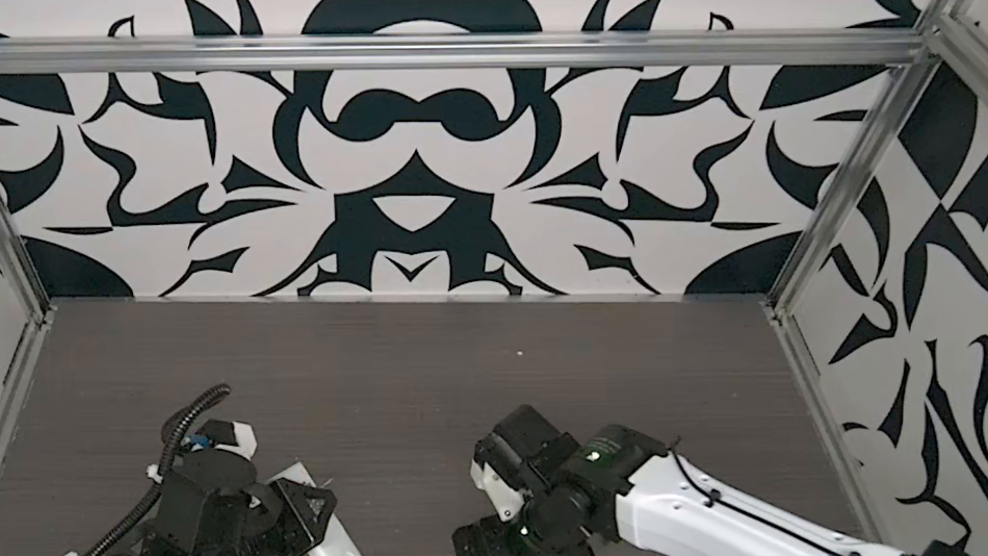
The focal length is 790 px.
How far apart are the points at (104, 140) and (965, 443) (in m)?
1.121
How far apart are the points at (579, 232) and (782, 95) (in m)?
0.311
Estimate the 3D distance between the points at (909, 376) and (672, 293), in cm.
37.0
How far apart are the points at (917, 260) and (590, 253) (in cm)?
41.9
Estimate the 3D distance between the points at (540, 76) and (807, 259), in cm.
51.9
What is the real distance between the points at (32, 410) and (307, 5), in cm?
65.8
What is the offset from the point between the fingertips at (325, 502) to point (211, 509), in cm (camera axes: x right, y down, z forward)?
-6.9, -2.6, -20.3
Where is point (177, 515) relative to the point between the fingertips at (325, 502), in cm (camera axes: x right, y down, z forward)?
-9.2, -2.3, -21.2
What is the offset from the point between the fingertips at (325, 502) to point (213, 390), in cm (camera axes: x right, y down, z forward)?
-7.0, -11.2, -19.5
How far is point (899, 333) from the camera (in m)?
1.011
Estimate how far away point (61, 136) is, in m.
1.060
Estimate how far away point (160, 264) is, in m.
1.223
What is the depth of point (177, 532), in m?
0.570
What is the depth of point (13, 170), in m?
1.099
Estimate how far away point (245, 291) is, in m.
1.272
